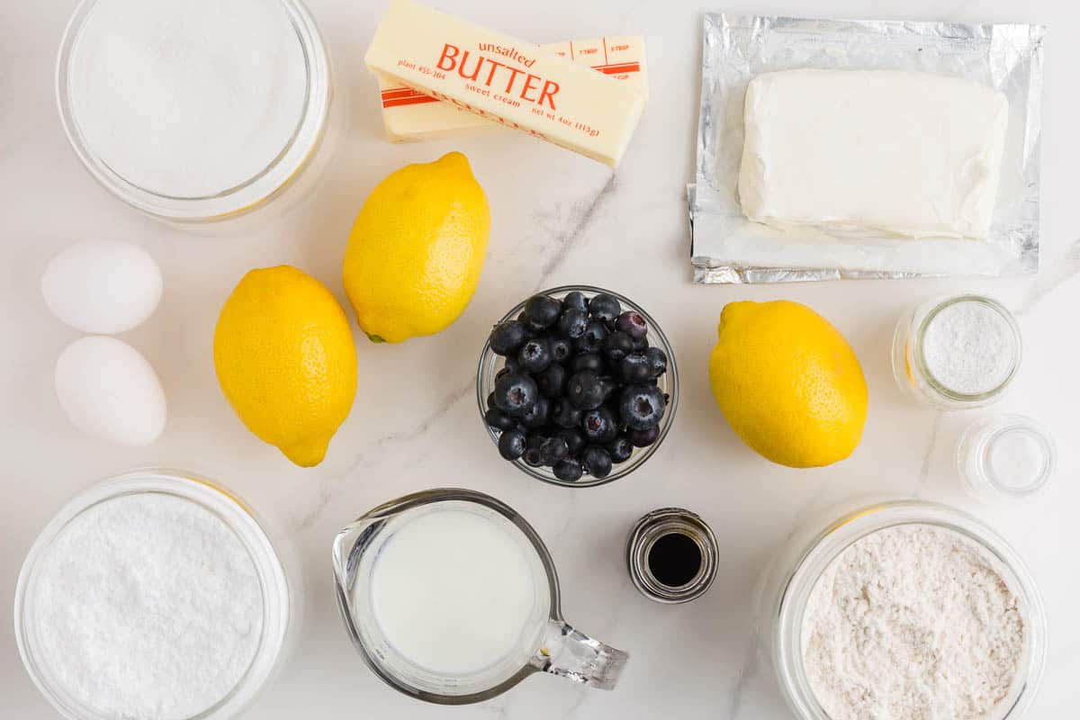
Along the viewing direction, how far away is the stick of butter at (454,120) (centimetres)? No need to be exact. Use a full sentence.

Seen from the camera, the stick of butter at (454,120) lies at a depth of 57 centimetres.

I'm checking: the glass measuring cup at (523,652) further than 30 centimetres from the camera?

yes

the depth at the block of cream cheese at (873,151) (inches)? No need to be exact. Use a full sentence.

Relative to the camera, the block of cream cheese at (873,151) sits at a depth of 22 inches.

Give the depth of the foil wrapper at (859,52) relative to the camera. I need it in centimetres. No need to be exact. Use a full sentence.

The foil wrapper at (859,52) lies at roughly 59 centimetres from the camera.

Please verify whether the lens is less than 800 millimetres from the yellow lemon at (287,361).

yes

